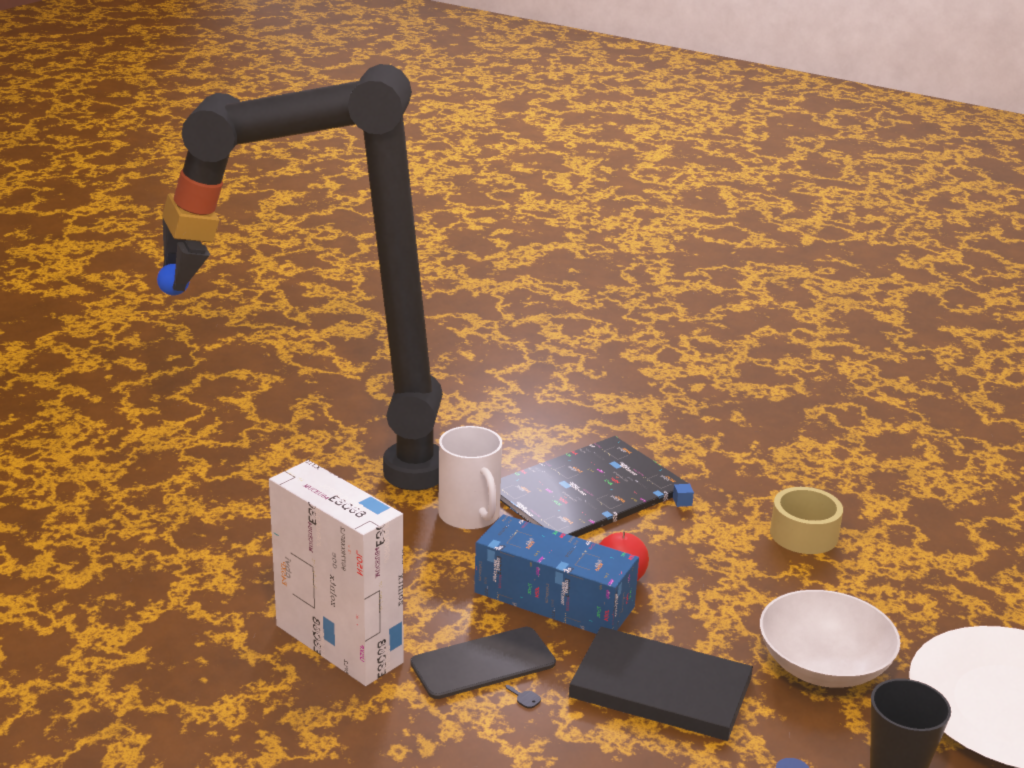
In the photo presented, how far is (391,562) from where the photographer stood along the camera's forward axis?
5.395 feet

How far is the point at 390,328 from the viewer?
1969 millimetres

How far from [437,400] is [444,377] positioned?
0.33 metres

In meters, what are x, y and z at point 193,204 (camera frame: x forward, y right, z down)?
(1.903, -0.414, -0.234)

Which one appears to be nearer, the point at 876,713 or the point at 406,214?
the point at 876,713

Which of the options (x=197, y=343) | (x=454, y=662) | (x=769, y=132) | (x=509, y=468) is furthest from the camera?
(x=769, y=132)

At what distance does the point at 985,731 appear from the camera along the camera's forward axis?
5.421ft

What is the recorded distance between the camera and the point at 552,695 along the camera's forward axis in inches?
66.43

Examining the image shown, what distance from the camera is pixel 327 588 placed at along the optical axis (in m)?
1.68

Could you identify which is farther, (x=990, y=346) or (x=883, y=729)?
(x=990, y=346)

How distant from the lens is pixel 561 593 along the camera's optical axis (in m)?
1.79

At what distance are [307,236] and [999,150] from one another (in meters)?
1.68

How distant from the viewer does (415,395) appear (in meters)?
2.00

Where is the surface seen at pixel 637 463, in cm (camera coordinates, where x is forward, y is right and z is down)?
(212.5, 18.2, 11.6)

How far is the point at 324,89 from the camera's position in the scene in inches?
72.20

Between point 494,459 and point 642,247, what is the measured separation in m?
1.03

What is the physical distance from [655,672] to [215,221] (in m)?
0.81
